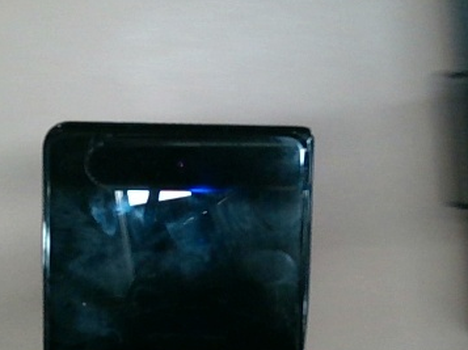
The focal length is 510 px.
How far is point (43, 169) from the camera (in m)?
0.131
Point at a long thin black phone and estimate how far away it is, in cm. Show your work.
Location: (176, 223)
Opposite edges: (45, 317), (304, 317)
Size in the image = 304 - 45 = 259 px
Physical size ≈ 6.9 cm
Depth = focal length * physical size / size in the image = 510 * 6.9 / 259 = 13.6 cm
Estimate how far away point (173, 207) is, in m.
0.131
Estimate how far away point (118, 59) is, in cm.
32.5
